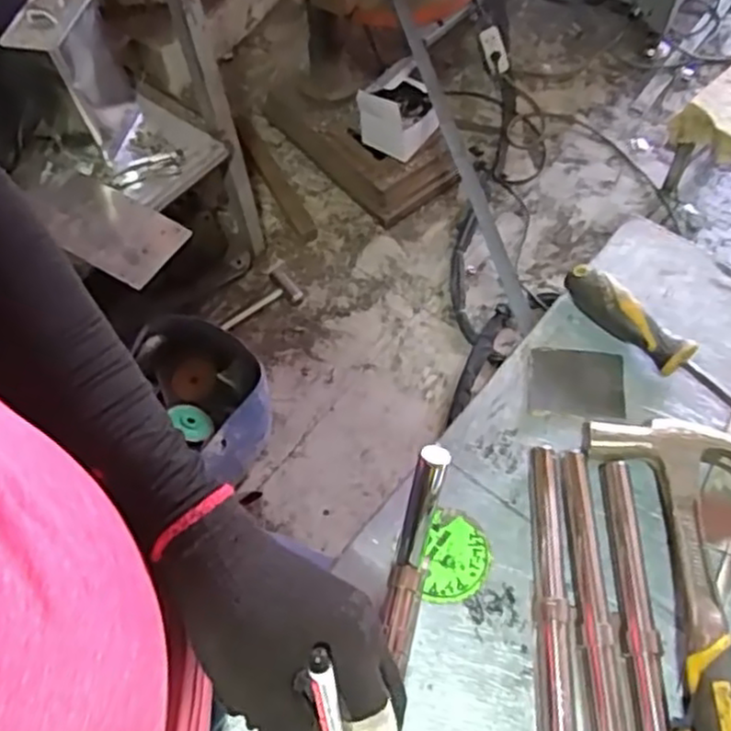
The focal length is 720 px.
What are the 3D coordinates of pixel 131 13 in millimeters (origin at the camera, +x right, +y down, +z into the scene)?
(-668, -1000, 2104)

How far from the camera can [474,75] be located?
6.715 ft

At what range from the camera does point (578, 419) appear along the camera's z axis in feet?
1.77

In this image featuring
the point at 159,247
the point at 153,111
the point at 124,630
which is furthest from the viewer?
the point at 153,111

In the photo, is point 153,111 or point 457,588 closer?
point 457,588

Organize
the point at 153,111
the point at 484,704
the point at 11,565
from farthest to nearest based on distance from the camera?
the point at 153,111, the point at 484,704, the point at 11,565

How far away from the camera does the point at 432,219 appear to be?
6.052 feet

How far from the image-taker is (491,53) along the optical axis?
196.7 cm

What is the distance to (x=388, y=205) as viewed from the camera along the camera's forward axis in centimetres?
178.5

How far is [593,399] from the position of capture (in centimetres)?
54.9

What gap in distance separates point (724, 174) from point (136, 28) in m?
1.64

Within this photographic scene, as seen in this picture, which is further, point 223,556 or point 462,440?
point 462,440

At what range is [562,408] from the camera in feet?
1.79

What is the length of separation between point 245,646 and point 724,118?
164.4 centimetres

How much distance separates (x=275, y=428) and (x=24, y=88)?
2.588 ft

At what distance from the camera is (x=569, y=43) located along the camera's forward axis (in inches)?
84.60

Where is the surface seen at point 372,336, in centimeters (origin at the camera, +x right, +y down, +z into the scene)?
(1.6, -6.4, 164.7)

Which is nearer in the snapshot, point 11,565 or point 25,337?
point 11,565

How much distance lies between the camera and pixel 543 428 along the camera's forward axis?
1.770 feet

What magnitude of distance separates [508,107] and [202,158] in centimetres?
98.6

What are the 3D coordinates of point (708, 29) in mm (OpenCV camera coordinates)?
(985, -959, 2127)

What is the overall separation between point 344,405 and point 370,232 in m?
0.51

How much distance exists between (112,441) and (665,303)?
1.448 feet
